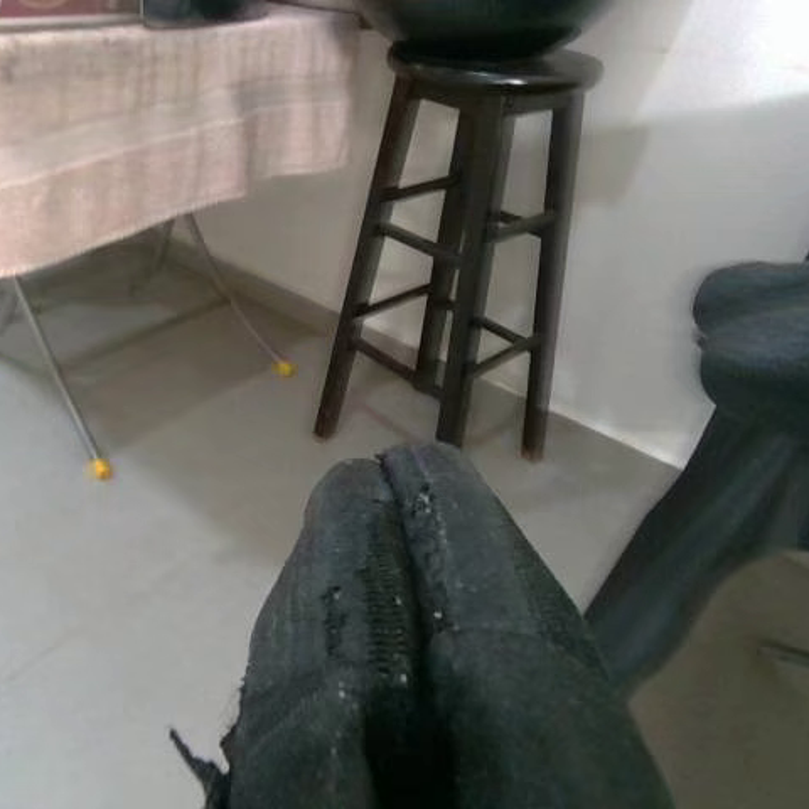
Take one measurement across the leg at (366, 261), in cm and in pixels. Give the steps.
Actual span ≈ 55.3 cm
Endpoints: (324, 437), (410, 82)
Span in pixels = sqrt((410 - 324)^2 + (437 - 82)^2) = 365 px
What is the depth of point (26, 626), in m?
0.866
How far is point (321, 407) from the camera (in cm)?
114.4
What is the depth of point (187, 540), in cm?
97.2
